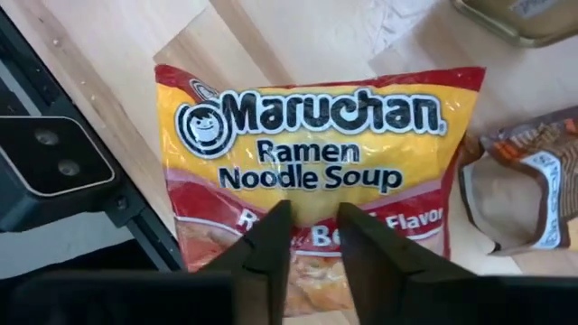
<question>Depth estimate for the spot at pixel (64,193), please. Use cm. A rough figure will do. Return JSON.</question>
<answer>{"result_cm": 13}</answer>
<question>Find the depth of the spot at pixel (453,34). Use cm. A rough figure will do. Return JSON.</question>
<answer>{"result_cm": 13}</answer>
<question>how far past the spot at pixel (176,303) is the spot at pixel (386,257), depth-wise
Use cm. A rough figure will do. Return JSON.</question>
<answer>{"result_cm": 3}</answer>
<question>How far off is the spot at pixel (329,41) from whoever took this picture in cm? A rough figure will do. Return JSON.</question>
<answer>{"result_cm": 14}</answer>
